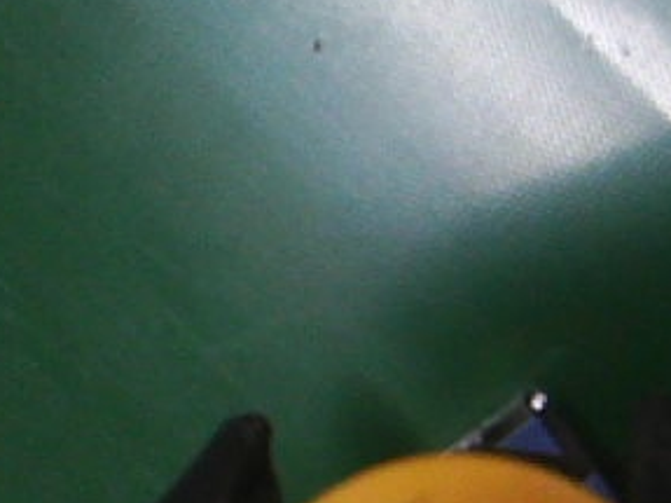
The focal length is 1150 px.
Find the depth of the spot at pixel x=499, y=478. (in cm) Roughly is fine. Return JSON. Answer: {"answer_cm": 9}
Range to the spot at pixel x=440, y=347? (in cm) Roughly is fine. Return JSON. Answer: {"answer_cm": 15}
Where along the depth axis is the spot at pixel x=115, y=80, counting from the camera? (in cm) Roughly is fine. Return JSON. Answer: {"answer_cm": 17}
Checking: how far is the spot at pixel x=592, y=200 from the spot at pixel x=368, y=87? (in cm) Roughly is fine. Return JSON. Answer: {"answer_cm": 3}
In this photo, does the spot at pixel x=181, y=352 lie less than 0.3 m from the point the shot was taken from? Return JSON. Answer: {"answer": true}
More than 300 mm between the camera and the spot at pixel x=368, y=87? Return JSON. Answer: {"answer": false}
